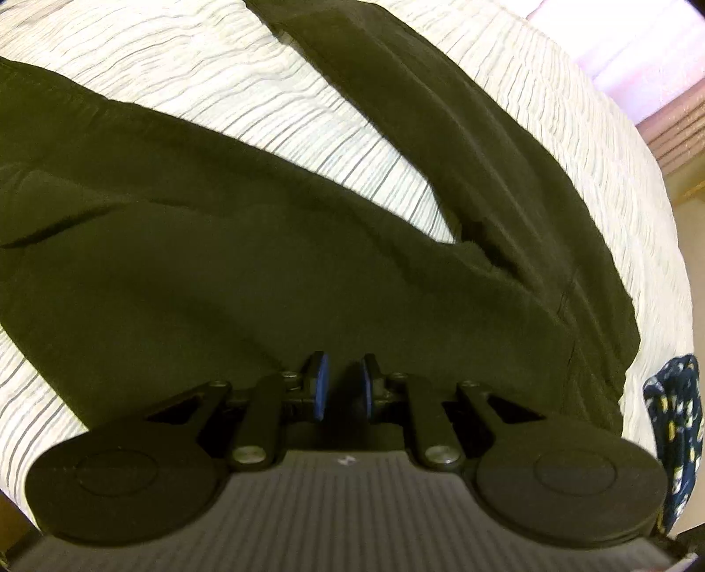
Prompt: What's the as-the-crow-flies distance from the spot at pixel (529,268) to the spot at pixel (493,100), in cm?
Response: 24.3 cm

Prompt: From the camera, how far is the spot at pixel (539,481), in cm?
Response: 4.8 cm

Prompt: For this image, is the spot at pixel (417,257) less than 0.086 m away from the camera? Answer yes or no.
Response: no

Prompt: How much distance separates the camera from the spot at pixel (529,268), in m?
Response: 0.251 m

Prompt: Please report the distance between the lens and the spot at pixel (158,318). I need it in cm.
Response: 14.3 cm

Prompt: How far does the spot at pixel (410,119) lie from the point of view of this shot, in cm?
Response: 27.4 cm

